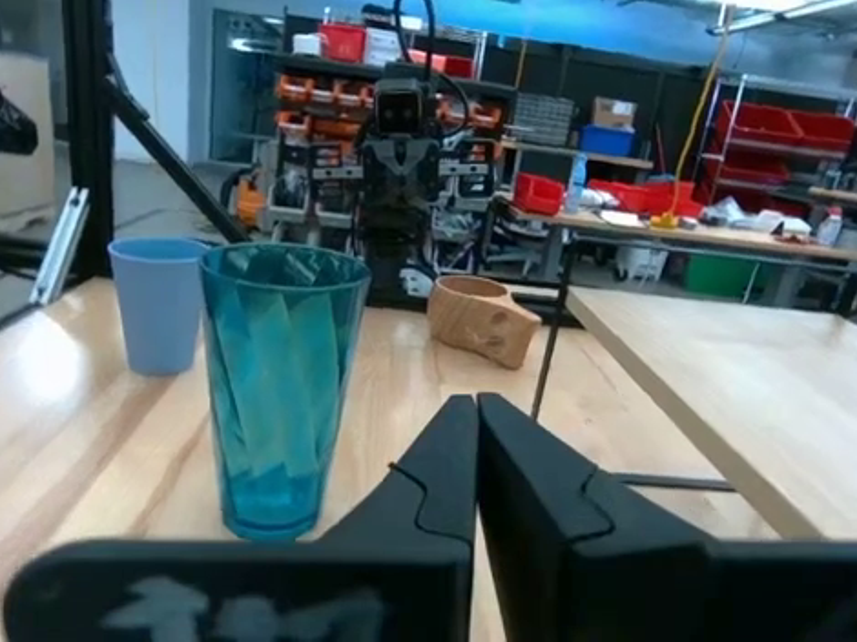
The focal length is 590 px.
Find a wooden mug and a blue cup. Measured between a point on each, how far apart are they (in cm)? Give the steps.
Wooden mug: pixel (478, 321), depth ≈ 63.1 cm
Blue cup: pixel (170, 325), depth ≈ 49.3 cm
Gap in the image plane ≈ 27.3 cm
Depth gap = 63.1 - 49.3 = 13.8 cm
Distance = √(gap in the image plane² + depth gap²) = √(27.3² + 13.8²) = 30.6 cm
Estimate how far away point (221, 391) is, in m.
0.304
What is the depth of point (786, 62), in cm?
476.5
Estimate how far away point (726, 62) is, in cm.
478.8
